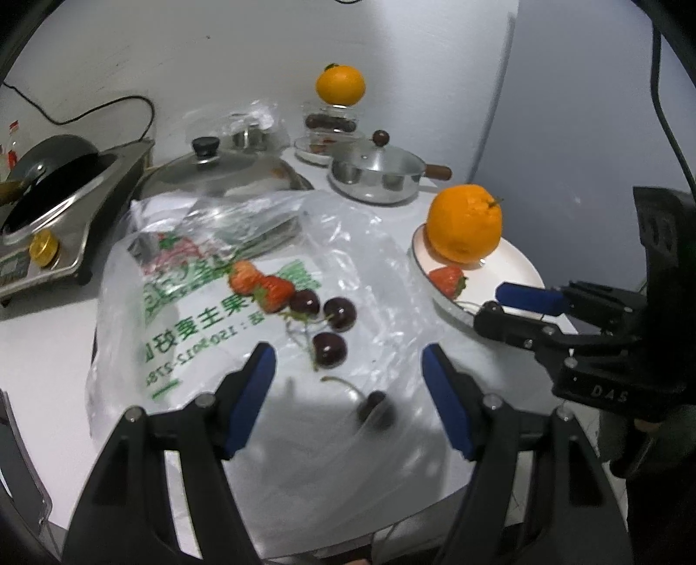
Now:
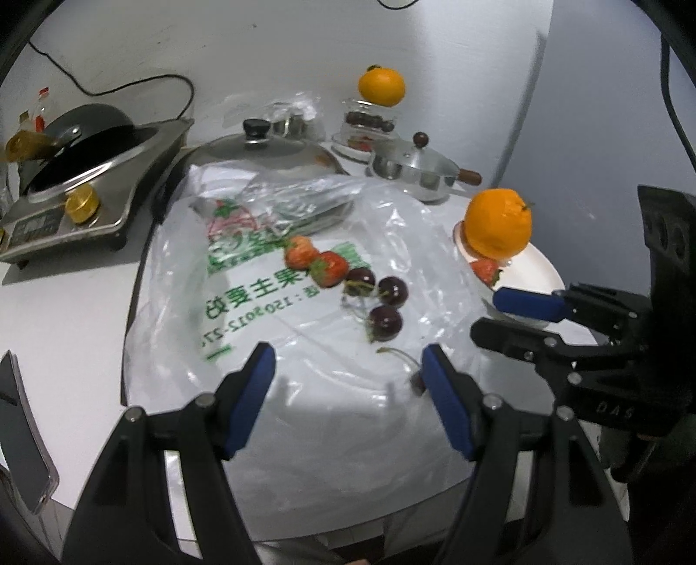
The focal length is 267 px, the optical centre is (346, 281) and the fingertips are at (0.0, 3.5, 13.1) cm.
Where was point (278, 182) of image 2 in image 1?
[219, 206]
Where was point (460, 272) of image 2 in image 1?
[411, 288]
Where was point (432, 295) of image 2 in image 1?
[382, 314]
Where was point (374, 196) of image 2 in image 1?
[317, 210]
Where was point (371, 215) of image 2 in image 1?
[316, 231]
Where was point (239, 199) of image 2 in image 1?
[180, 230]
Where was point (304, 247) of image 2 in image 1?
[245, 272]
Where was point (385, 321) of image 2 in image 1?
[325, 349]
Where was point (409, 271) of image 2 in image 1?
[359, 289]
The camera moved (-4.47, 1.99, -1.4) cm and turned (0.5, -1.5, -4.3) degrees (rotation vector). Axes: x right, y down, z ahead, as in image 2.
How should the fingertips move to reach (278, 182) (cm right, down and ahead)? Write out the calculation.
Same point in image 1: (219, 206)
Lens distortion: too large to triangulate
Depth ≈ 24.8 cm
Right of the camera ≈ -6.8 cm
Down from the camera ≈ -9.9 cm
From the fingertips = (right, down, depth) - fingertips = (-6.8, -9.9, 24.8) - (0.0, 3.5, 13.1) = (-6.8, -13.4, 11.7) cm
Between the fingers? no
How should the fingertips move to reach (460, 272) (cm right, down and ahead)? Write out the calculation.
Same point in image 1: (411, 288)
Lens distortion: too large to triangulate
Depth ≈ 22.3 cm
Right of the camera ≈ 10.2 cm
Down from the camera ≈ -0.8 cm
From the fingertips = (right, down, depth) - fingertips = (10.2, -0.8, 22.3) - (0.0, 3.5, 13.1) = (10.2, -4.3, 9.2) cm
Between the fingers? no
